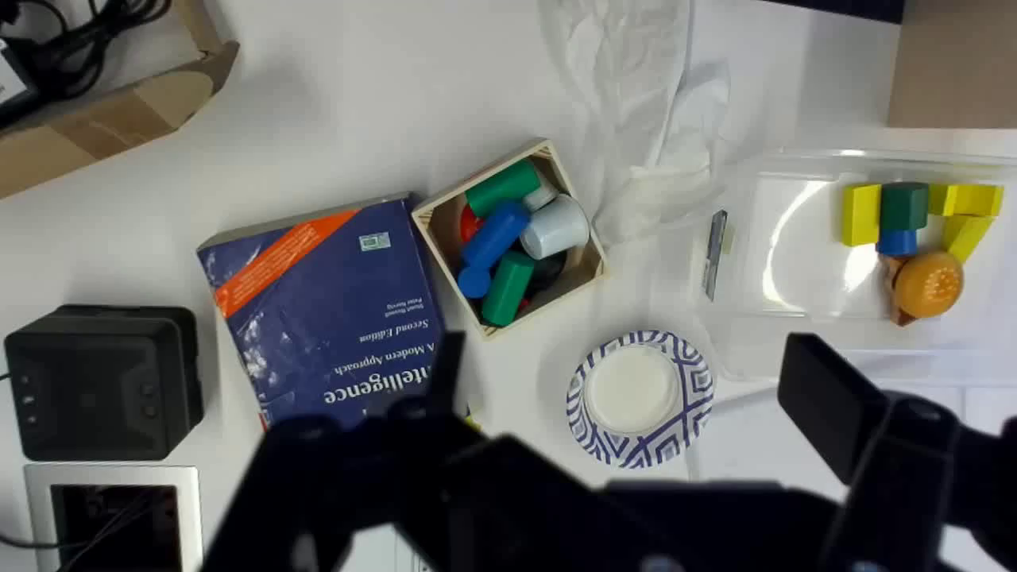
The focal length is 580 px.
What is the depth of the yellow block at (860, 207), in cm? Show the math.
Actual size ≈ 5.9 cm
Opposite edges: (859, 244), (862, 185)
Apparent size = √((862 - 859)² + (244 - 185)²) = 59 px
Distance from the camera = focal length × actual size / apparent size = 580 × 5.9 / 59 = 58.0 cm
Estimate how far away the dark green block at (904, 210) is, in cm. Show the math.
Actual size ≈ 4.6 cm
Opposite edges: (904, 182), (904, 229)
Apparent size = 229 - 182 = 47 px
Distance from the camera = focal length × actual size / apparent size = 580 × 4.6 / 47 = 56.8 cm
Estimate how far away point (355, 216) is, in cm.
50.7
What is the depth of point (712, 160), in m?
0.561
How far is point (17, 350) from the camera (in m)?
0.483
